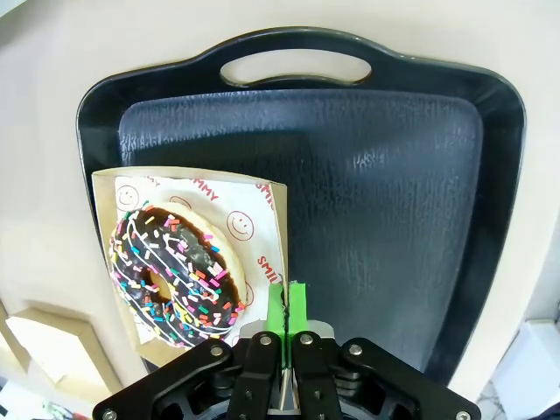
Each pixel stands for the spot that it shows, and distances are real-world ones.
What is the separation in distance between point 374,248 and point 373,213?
0.027 metres

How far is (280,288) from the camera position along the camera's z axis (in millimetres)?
141

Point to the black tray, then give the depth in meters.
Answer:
(385, 167), 0.192 meters

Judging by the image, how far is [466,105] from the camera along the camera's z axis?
171mm

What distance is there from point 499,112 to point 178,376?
216mm

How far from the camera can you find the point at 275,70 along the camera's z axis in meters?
0.172

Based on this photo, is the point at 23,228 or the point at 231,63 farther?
the point at 23,228

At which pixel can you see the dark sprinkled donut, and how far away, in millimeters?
[176,276], 150 millimeters

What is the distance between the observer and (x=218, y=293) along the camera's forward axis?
0.149 m

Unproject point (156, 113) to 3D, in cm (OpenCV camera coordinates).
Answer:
(-8.4, -6.8, 18.9)

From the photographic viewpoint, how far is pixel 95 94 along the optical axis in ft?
0.538

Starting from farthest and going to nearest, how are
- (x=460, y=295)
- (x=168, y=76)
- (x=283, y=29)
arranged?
(x=460, y=295) → (x=168, y=76) → (x=283, y=29)

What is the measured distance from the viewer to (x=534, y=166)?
0.183 meters

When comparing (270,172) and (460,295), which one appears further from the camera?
(460,295)

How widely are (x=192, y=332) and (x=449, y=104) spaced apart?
0.206 m

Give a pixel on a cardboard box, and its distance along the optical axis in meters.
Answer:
(263, 199), 0.146 meters

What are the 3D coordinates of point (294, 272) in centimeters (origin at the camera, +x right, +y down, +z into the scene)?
(0.7, 4.0, 22.7)

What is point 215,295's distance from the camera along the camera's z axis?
0.490 feet

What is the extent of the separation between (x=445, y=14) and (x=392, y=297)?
0.665 ft

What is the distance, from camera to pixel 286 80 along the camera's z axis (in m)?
0.173
